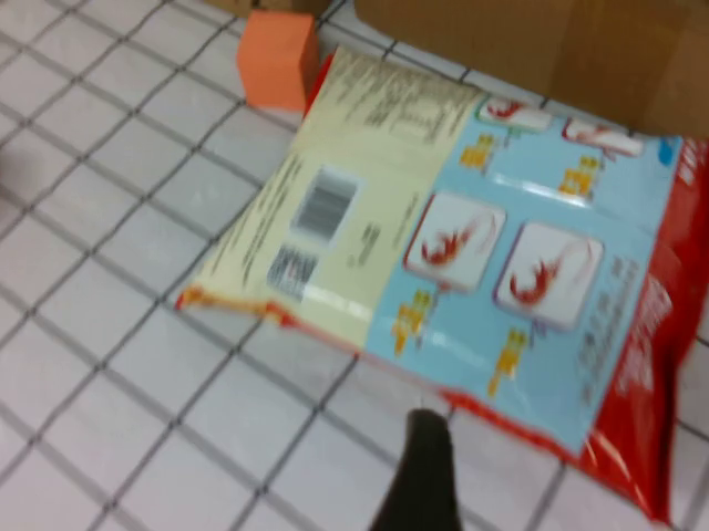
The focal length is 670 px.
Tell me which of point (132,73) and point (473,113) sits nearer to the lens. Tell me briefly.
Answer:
Point (473,113) is closest.
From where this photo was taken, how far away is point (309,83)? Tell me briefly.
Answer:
The depth is 356 mm.
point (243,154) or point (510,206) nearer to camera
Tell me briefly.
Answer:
Pretty sure it's point (510,206).
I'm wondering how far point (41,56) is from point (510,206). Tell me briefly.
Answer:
I'd say 301 mm.
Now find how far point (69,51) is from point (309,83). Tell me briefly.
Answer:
154 mm
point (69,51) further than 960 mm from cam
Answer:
No.
